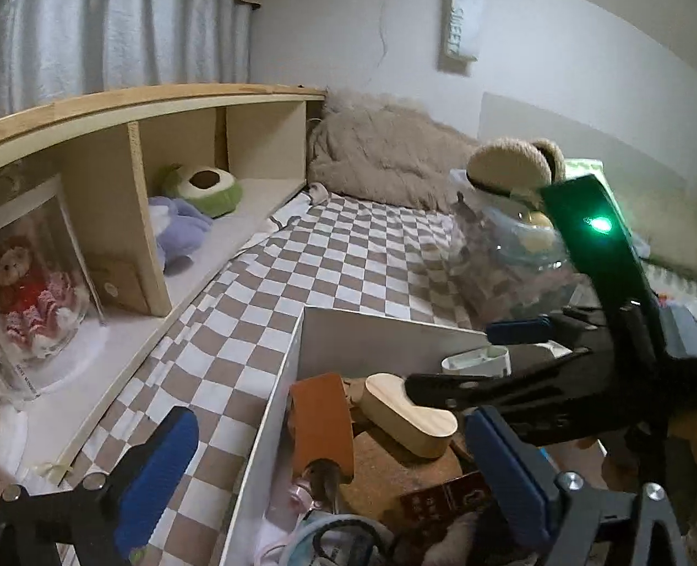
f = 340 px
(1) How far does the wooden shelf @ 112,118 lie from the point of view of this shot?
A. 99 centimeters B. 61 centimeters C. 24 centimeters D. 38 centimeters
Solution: C. 24 centimeters
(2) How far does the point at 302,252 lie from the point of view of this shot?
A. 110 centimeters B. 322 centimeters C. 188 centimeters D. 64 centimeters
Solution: D. 64 centimeters
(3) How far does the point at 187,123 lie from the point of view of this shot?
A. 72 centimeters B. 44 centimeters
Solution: A. 72 centimeters
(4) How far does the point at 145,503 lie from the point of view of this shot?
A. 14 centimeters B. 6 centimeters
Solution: B. 6 centimeters
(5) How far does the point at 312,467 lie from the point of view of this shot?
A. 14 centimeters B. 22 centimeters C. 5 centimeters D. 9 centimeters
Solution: B. 22 centimeters
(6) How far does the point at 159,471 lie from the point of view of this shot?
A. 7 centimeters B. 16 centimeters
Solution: A. 7 centimeters
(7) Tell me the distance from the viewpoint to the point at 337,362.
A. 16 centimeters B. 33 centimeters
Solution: B. 33 centimeters
